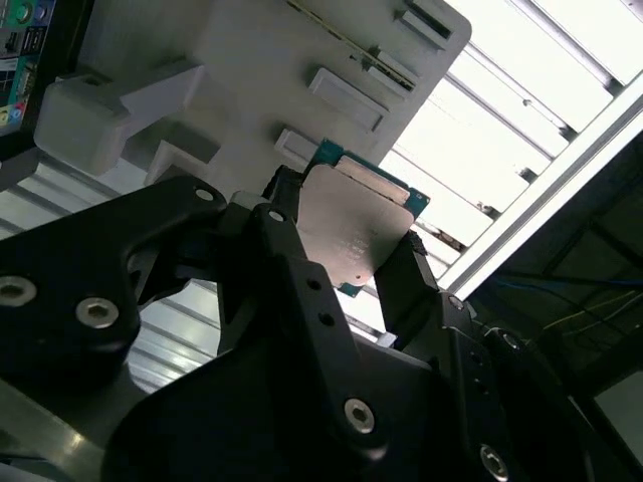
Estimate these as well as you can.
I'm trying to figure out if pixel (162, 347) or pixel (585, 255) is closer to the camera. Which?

pixel (162, 347)

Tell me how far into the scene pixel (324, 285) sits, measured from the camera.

89 mm

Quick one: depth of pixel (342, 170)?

138 mm

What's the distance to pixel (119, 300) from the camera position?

67 mm

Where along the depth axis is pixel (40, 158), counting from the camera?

306 mm

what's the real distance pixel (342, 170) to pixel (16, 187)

316 mm

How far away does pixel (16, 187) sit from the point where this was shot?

322 mm

